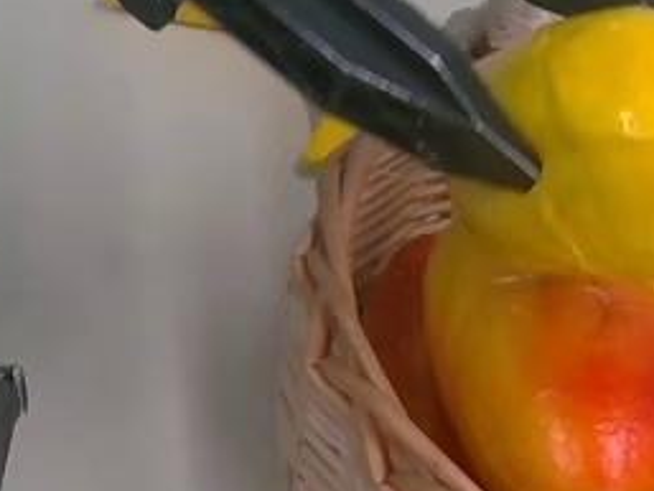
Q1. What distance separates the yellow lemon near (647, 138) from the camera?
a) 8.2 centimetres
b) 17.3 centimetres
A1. b

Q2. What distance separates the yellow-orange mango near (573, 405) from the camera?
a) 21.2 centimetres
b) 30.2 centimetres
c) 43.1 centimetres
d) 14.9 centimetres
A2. a

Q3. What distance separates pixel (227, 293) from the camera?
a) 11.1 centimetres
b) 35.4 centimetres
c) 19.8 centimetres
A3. b

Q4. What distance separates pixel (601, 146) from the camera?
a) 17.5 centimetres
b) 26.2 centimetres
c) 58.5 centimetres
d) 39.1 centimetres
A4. a

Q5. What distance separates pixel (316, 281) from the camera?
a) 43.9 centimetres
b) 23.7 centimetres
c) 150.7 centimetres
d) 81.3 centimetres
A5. b

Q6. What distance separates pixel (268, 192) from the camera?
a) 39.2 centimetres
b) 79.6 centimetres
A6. a

